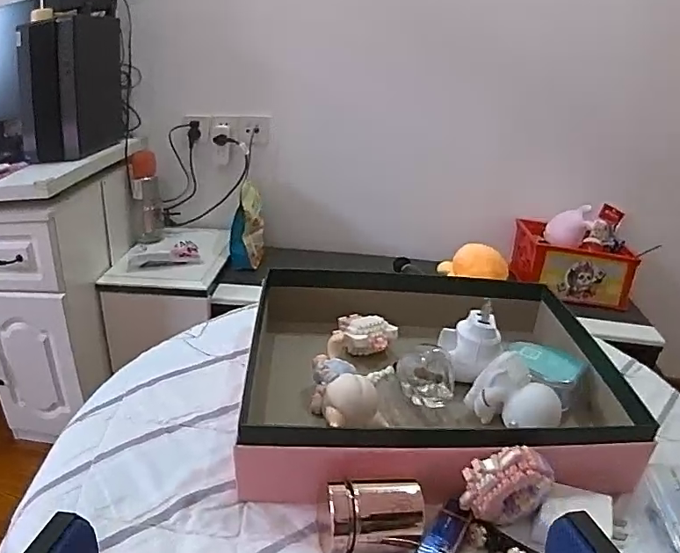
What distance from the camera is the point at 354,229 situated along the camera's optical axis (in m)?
1.587

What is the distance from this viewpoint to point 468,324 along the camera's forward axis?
432 mm

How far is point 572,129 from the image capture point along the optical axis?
4.734 ft

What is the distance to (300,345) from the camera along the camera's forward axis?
485 millimetres

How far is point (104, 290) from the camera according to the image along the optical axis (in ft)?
4.155

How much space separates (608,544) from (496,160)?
4.962 ft

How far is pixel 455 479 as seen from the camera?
309 mm

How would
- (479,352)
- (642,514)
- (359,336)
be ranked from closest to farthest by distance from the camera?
(642,514) < (479,352) < (359,336)

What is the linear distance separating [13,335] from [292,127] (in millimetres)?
923

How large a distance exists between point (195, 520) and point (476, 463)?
0.552 feet

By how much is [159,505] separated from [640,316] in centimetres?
145.4

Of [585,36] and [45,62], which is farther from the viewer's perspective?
[585,36]

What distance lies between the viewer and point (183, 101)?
57.72 inches

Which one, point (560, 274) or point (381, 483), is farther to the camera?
point (560, 274)

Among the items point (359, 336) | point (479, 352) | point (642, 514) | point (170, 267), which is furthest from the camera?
point (170, 267)

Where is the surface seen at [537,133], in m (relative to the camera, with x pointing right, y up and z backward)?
(0.563, 0.425, -1.453)

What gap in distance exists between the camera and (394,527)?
10.45 inches

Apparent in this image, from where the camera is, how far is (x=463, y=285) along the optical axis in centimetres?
52.0

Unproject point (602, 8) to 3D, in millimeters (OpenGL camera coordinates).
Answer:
(752, 803, -1301)

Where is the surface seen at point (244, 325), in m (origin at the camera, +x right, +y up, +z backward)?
(-0.092, -0.047, -0.518)

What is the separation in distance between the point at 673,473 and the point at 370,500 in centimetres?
21.8

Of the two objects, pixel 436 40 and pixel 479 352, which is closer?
pixel 479 352

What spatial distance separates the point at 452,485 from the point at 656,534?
153 mm
